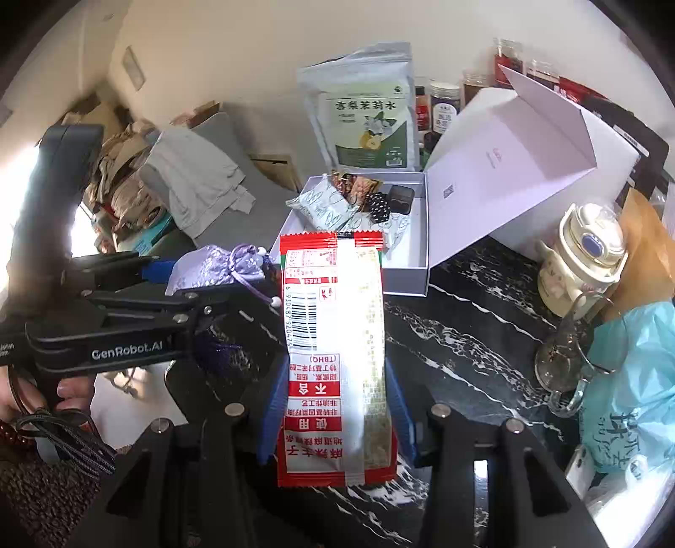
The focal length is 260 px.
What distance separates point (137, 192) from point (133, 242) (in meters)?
0.416

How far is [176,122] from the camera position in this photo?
866mm

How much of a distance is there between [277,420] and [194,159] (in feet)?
3.279

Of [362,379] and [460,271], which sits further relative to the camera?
[460,271]

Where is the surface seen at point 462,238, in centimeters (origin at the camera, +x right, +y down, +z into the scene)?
(13.6, -5.7, 25.3)

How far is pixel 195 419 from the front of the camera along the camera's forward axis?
12.10 inches

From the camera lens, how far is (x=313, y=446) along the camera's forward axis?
4.27 inches

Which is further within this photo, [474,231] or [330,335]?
[474,231]

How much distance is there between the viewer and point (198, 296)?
0.126m

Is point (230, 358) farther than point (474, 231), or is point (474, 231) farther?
point (230, 358)

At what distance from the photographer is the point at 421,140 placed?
1.644 feet

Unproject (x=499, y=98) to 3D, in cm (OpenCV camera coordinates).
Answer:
(26.2, -31.1, 26.6)

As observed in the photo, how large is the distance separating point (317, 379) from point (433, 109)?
1.663ft

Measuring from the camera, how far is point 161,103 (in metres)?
1.099

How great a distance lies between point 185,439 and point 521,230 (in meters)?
0.405

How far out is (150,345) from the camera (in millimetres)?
85

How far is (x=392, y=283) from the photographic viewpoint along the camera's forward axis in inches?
13.01

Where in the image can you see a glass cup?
(561, 362)

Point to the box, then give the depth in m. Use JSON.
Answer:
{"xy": [407, 278], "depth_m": 0.314}
